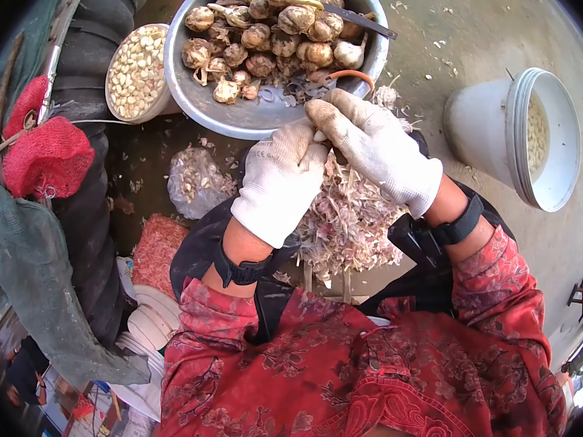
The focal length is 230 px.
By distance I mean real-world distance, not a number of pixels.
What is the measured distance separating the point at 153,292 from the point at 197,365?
55.6 cm

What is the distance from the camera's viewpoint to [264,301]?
348 millimetres

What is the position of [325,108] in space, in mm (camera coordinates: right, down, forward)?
(28, -92, 171)

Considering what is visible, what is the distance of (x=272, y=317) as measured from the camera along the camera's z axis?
344 mm

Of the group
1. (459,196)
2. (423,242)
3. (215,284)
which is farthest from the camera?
(215,284)

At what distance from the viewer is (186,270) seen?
285mm

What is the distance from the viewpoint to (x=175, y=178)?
0.68 metres

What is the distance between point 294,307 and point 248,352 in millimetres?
147

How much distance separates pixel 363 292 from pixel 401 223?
70.3cm

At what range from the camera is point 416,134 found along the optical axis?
1.741ft

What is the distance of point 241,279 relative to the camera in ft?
0.74

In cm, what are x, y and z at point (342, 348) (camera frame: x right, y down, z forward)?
(5.6, 14.4, 21.3)

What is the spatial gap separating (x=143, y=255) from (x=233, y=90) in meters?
0.64

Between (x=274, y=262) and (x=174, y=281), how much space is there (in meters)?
0.16

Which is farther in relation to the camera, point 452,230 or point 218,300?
point 218,300

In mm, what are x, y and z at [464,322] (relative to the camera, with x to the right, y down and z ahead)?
(218, 131, 198)

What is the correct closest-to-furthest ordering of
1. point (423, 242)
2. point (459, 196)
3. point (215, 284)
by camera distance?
point (459, 196) < point (423, 242) < point (215, 284)

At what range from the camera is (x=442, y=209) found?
167 millimetres

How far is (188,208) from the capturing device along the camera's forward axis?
2.279ft

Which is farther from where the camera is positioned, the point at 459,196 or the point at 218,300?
the point at 218,300

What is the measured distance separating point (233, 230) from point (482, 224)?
252 mm

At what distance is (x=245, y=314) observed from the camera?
0.830ft
